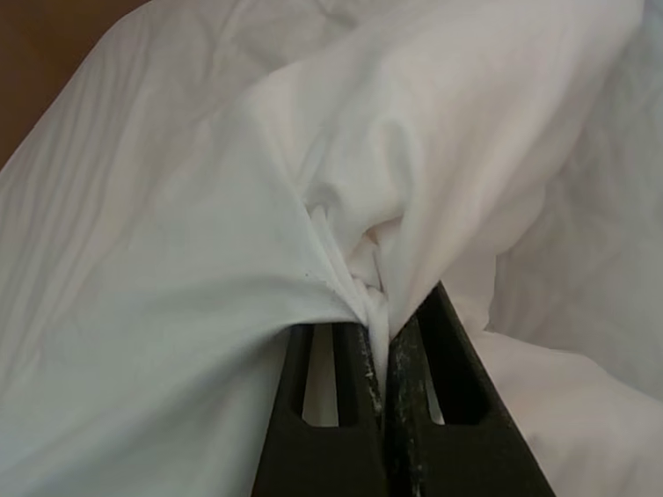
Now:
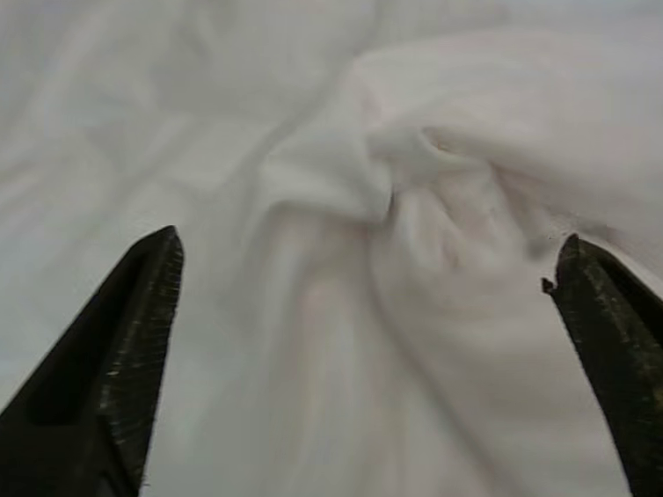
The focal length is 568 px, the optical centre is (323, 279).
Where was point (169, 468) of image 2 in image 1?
out of view
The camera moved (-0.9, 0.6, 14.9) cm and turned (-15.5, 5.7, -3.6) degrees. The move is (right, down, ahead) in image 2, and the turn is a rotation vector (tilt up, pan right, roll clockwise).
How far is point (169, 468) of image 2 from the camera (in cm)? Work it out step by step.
In image 1: out of view, so can't triangulate
Depth by eye ≈ 44.6 cm
